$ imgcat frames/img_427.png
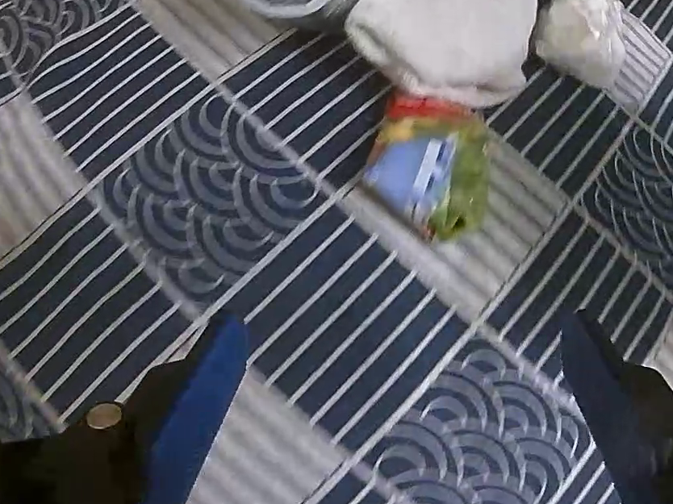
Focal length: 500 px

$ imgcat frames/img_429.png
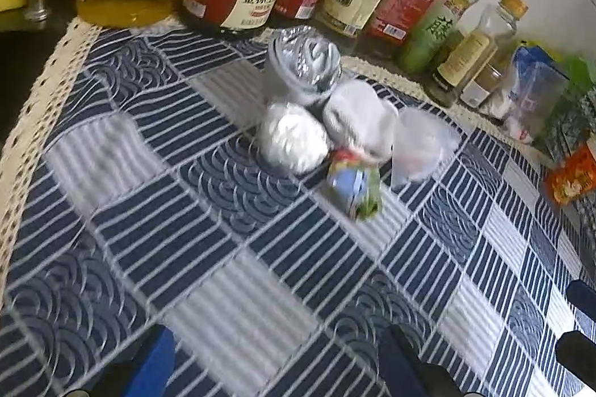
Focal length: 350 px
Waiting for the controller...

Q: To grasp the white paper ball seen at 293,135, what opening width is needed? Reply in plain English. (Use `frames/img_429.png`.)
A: The real width of the white paper ball seen at 293,135 is roughly 5.6 centimetres.
